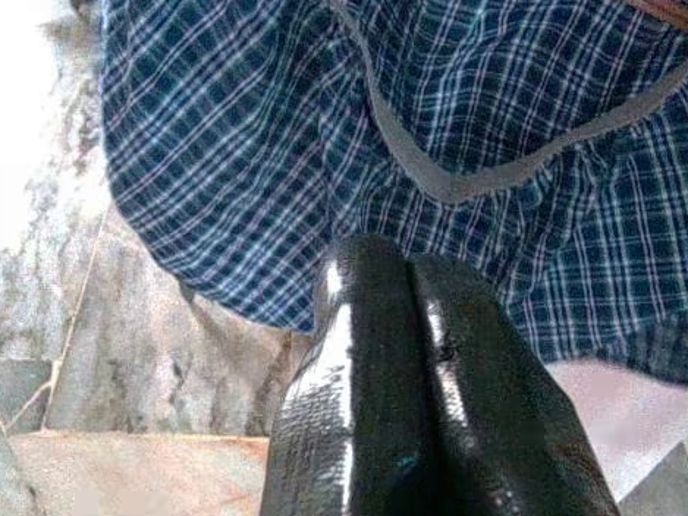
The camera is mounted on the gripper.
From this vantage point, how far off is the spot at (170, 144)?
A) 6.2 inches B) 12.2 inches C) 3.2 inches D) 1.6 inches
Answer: B
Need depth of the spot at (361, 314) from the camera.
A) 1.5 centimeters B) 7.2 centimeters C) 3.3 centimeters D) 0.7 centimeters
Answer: B
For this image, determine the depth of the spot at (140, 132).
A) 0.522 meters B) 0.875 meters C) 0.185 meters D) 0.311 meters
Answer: D
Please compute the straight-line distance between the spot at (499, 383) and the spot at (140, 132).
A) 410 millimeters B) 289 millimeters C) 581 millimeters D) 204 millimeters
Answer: B
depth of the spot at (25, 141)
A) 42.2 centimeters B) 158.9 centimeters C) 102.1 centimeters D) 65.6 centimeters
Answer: C
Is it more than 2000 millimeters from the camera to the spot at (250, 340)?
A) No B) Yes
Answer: A
